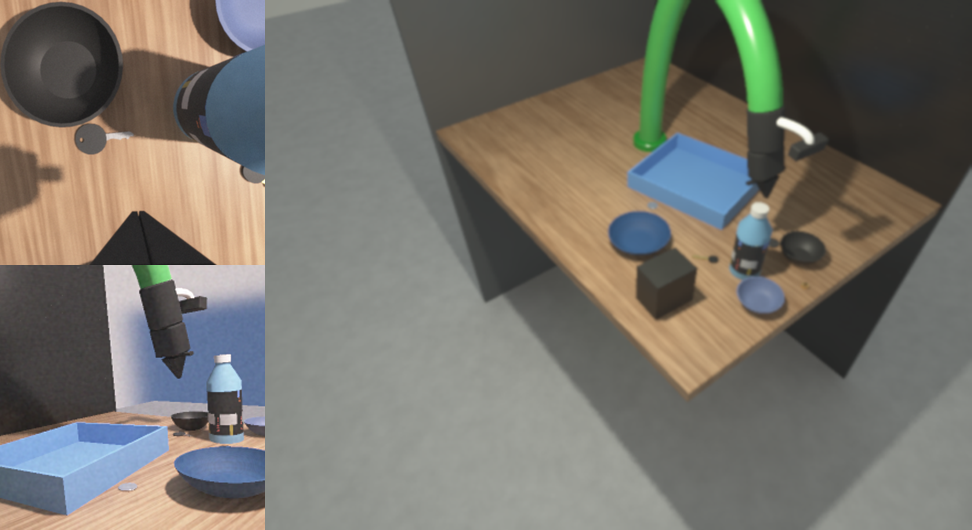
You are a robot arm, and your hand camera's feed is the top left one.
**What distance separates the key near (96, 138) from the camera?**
24.6 centimeters

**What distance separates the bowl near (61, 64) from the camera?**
23.8 centimeters

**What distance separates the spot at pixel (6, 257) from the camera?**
25.7 centimeters

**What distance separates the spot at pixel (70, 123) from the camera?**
21.6 centimeters

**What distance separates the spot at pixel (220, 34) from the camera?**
24.5 centimeters

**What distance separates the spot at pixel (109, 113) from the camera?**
24.8 centimeters

